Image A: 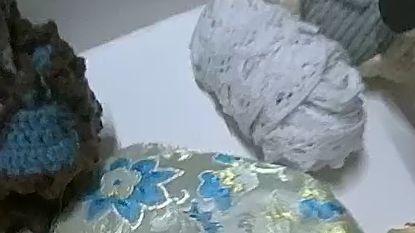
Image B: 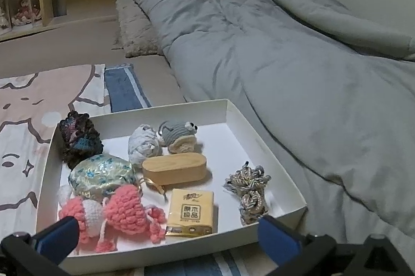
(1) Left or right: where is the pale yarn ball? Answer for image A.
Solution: right
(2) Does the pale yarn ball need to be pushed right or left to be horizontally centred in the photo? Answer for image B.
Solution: right
